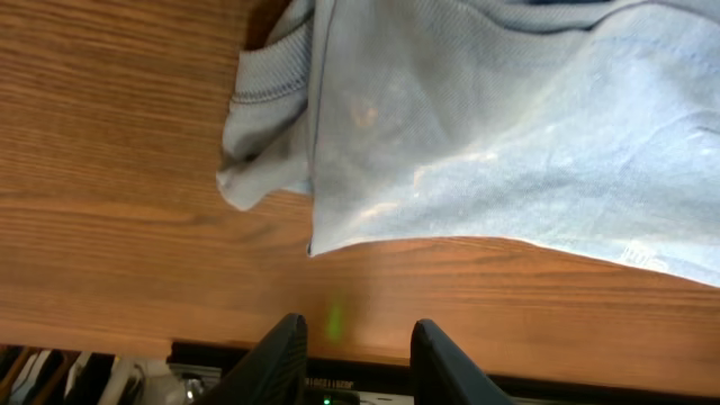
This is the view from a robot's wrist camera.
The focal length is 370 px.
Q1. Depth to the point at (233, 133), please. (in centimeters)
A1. 15.4 centimeters

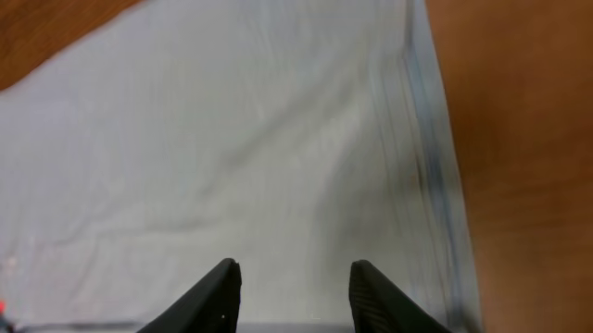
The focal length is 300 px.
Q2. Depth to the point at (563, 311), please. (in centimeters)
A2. 15.5 centimeters

